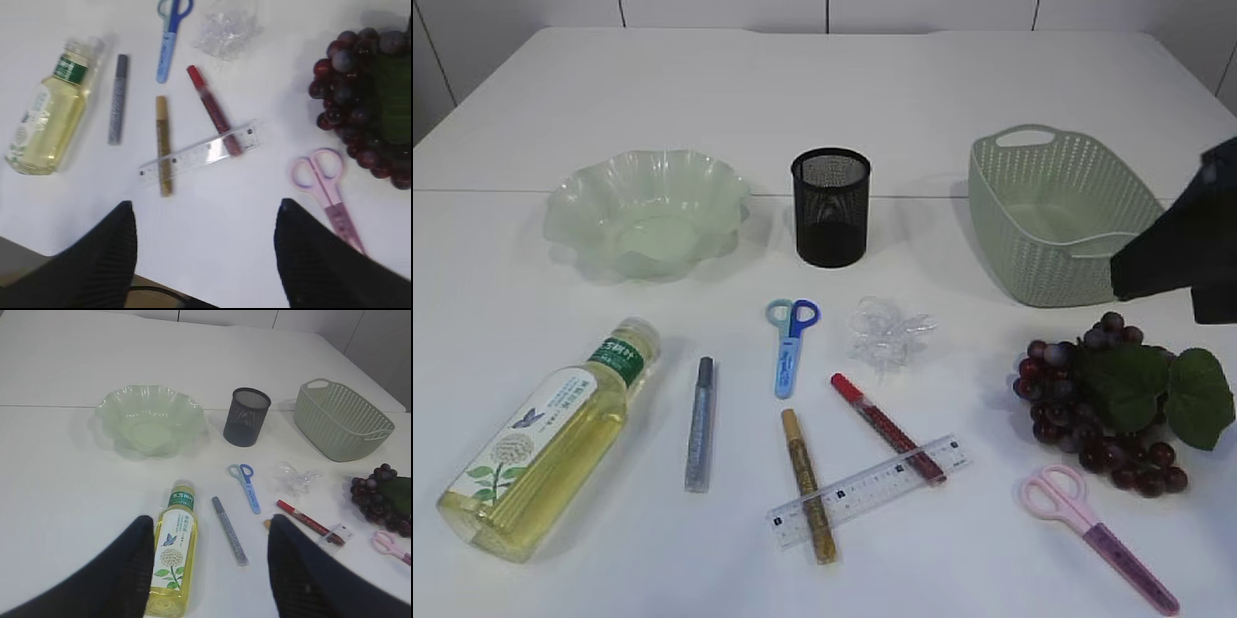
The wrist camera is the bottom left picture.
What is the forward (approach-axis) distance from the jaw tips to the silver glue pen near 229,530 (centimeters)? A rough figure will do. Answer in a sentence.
Depth-wise, along the approach, the silver glue pen near 229,530 lies in front of the fingers by 33 cm.
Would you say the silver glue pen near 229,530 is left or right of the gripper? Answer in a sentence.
Aligning the TCP with the silver glue pen near 229,530 requires a shift to the right.
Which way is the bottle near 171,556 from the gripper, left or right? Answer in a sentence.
The lateral correction needed for the bottle near 171,556 is to the left.
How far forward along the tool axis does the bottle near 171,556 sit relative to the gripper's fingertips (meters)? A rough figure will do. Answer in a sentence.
The remaining forward travel before the fingers are even with the bottle near 171,556 is 0.23 m.
